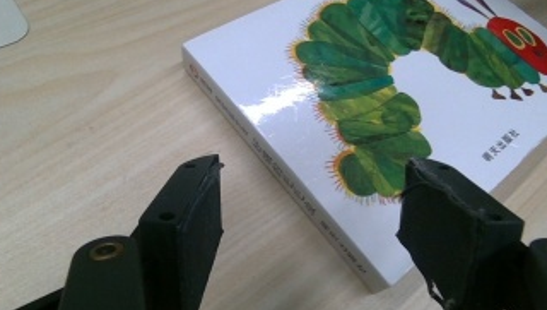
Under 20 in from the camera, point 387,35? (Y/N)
Y
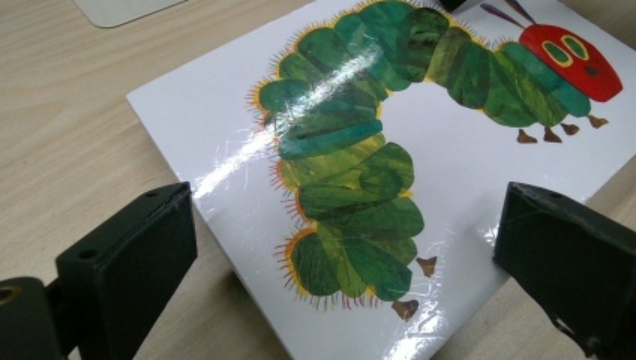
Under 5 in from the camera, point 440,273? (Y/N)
Y
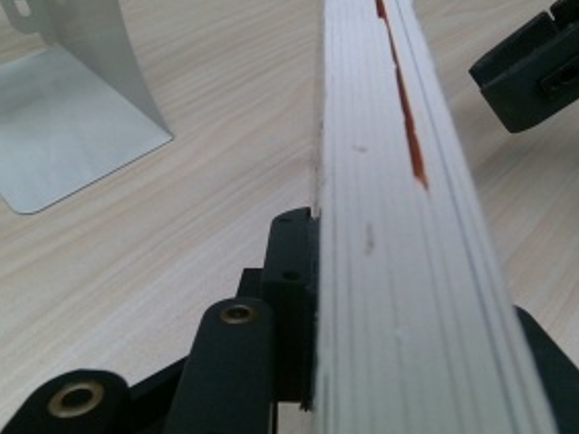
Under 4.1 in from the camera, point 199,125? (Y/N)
N
